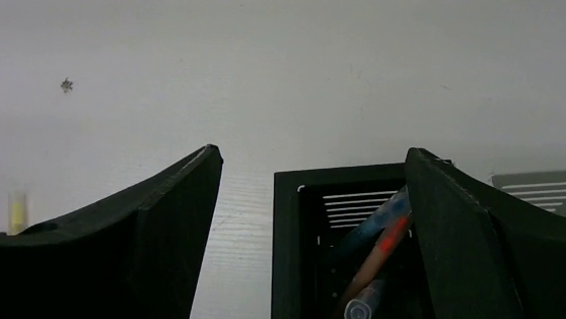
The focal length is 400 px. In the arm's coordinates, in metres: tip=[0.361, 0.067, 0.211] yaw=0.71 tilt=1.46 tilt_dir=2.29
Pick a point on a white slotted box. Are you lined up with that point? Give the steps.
White slotted box: pixel (558, 188)
Going straight down, the gripper lands at: (336, 256)
Gap right in the image ≈ 0.140 m
Gap up in the image ≈ 0.027 m
Image right, in the arm's axes = (cos(yaw), sin(yaw)) = (cos(0.71), sin(0.71)) = (0.758, 0.652)
Image up, in the arm's axes = (-sin(yaw), cos(yaw)) = (-0.652, 0.758)
Move = gap right · image right + gap up · image up = 0.140 · (0.758, 0.652) + 0.027 · (-0.652, 0.758) = (0.089, 0.112) m
Target = tip + move = (0.361, 0.067) + (0.089, 0.112) = (0.450, 0.179) m
Distance to move = √(0.089² + 0.112²) = 0.143 m
Lined up (within 0.02 m)? 0.143 ≥ 0.02, so no
